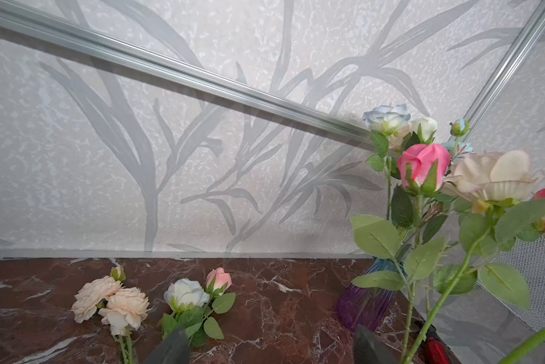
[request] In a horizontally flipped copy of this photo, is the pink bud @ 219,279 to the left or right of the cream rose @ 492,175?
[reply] Right
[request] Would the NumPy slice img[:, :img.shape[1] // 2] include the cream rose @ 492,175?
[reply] No
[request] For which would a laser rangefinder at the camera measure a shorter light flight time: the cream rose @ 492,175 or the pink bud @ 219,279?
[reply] The cream rose
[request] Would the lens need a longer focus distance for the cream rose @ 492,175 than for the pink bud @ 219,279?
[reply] No
